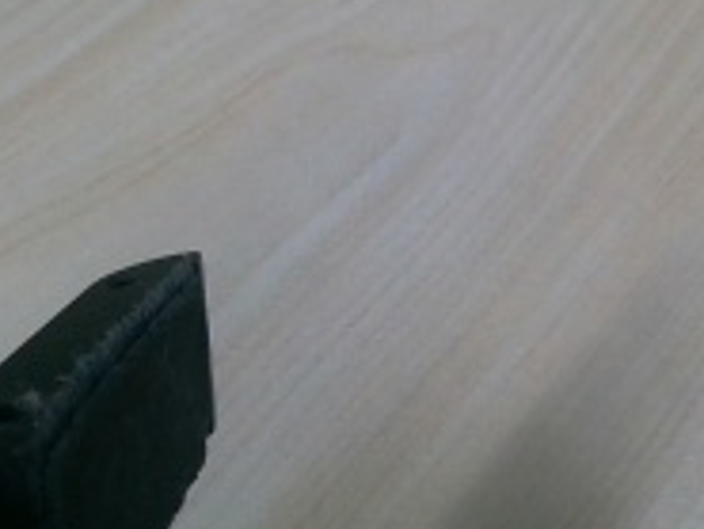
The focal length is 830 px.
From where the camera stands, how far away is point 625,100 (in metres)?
0.166

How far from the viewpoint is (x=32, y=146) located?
6.41 inches

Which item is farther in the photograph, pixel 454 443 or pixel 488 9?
pixel 488 9

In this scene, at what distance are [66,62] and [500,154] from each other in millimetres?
88

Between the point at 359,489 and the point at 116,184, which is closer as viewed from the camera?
the point at 359,489

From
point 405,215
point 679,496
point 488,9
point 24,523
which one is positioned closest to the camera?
point 24,523

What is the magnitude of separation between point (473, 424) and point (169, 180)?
0.072 m

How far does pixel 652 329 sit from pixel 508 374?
0.094ft

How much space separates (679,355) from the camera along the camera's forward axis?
143mm

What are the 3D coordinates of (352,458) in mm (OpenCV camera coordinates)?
(0, 32, 137)

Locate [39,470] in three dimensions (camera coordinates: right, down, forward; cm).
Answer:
(-2.3, 1.5, 6.6)

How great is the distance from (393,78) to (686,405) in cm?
8.5

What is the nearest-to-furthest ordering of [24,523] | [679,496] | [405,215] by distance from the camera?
[24,523], [679,496], [405,215]

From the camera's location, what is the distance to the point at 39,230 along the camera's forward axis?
0.156 metres

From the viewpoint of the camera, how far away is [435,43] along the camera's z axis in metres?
0.172

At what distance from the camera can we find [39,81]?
0.169 metres

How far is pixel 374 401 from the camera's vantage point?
0.463 ft

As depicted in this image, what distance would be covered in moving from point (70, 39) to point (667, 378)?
13.4cm

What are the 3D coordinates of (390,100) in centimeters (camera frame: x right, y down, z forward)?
(0.8, -3.3, 16.6)

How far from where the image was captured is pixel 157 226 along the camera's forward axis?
6.11 inches

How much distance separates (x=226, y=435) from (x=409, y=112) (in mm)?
71

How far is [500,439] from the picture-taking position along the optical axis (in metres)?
0.137
